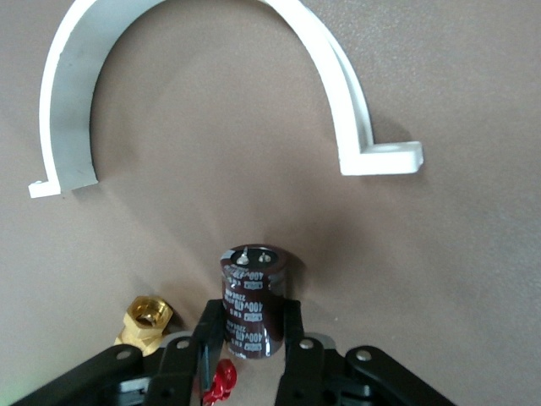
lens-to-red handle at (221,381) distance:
16.9 cm.
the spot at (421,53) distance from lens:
12.0 cm.
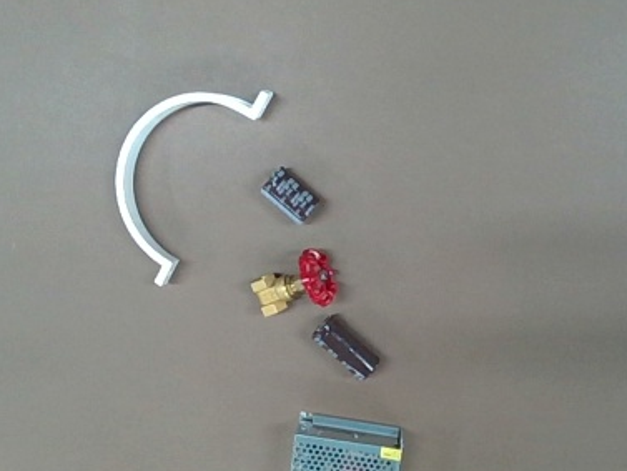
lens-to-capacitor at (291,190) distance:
56.5 cm.
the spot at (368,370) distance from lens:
57.6 cm.
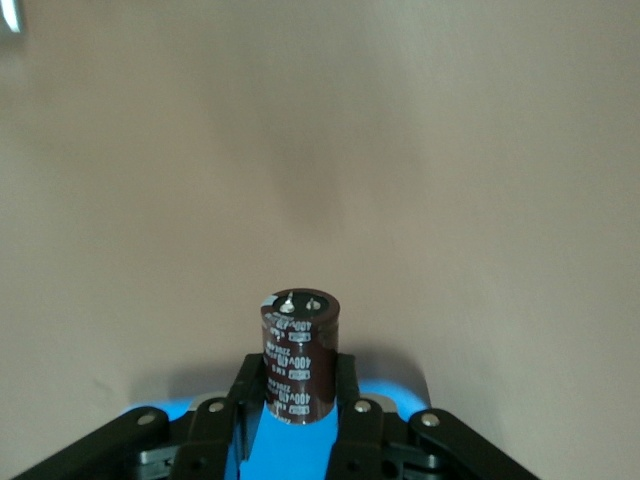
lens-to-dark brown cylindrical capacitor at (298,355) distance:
13.8 cm.
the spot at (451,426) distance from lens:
10.7 cm.
